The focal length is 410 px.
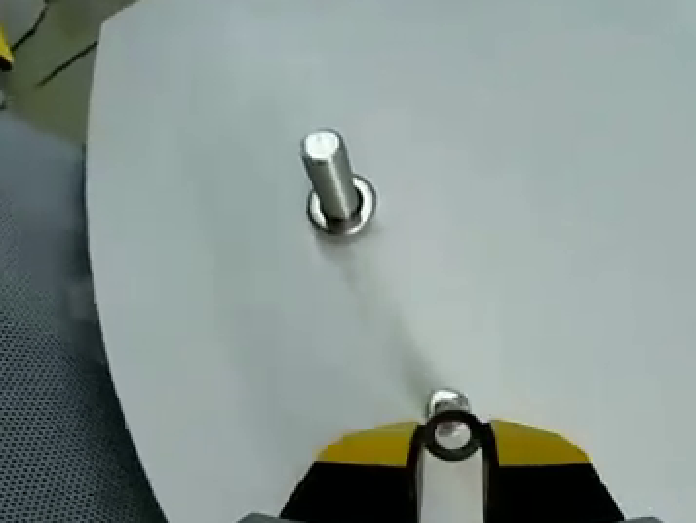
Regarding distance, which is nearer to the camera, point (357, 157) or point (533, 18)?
point (357, 157)

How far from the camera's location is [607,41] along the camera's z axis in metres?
0.258

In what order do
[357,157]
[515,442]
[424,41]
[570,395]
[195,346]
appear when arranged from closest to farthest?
[515,442] < [570,395] < [195,346] < [357,157] < [424,41]

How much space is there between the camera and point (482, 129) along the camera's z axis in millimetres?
238

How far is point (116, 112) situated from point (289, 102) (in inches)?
6.53

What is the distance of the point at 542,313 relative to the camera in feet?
0.632

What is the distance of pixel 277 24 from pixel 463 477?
13.64 inches

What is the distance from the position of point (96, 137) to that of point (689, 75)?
508mm

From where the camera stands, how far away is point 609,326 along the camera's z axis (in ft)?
0.602

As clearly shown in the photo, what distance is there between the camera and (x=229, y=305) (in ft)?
0.720

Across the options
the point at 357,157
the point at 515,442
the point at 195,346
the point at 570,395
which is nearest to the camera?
the point at 515,442

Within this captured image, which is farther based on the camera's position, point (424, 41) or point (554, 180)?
point (424, 41)

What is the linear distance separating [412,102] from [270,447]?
220 mm

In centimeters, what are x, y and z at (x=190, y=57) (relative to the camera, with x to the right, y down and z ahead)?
(-14.4, -16.8, 30.7)

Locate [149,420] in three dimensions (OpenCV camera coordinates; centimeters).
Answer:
(-11.6, 8.8, 20.2)

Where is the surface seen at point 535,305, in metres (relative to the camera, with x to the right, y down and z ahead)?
(0.094, 0.023, 0.195)

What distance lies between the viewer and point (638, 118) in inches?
8.95

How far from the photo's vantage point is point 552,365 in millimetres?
182

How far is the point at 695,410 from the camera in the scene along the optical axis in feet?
0.513

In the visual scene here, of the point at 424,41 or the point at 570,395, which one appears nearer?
the point at 570,395

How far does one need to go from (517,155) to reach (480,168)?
2.6 centimetres

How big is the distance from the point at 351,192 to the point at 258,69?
0.160 meters

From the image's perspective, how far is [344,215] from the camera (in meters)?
0.207
